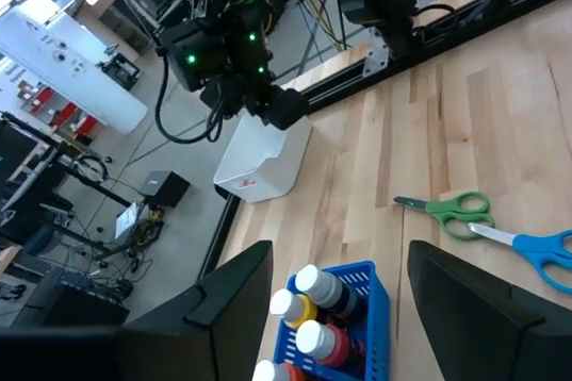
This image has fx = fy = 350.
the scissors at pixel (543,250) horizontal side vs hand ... Right
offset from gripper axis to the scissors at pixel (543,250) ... 0.192 metres to the right, 0.093 metres down
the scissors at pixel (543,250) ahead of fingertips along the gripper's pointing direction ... 0.167 metres
